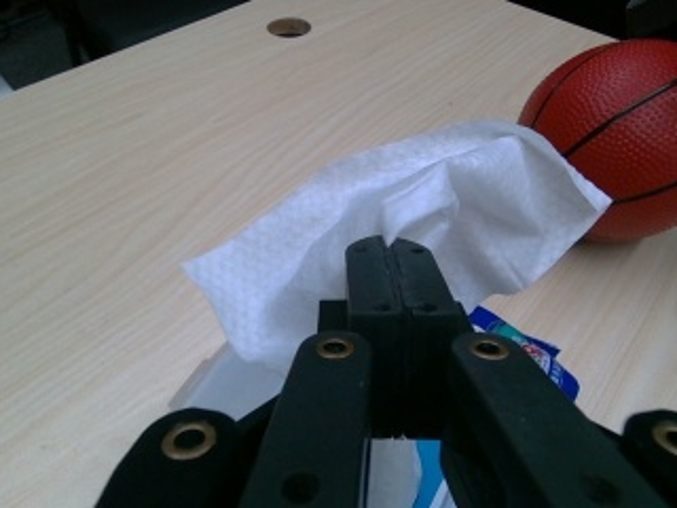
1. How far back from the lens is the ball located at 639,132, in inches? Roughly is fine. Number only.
9
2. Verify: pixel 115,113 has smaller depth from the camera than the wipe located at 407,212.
no
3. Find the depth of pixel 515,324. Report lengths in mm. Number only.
277
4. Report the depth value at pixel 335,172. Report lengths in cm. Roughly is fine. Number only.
14
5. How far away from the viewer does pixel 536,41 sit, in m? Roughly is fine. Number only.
0.51
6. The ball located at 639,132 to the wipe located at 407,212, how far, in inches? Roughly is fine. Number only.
8
